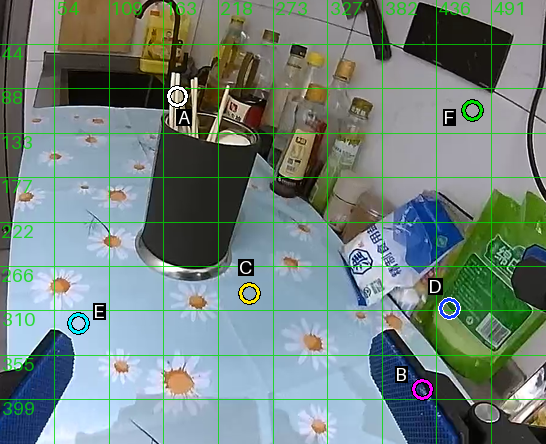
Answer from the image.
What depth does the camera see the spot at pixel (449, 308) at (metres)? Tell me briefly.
About 0.438m from the camera.
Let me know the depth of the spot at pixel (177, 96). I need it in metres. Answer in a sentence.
Its depth is about 0.373m.
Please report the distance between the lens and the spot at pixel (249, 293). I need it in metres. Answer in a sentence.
It's about 0.428m away.
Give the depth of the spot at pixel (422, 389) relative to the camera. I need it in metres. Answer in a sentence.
That's 0.085m.
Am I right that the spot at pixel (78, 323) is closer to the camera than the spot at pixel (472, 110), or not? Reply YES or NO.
YES
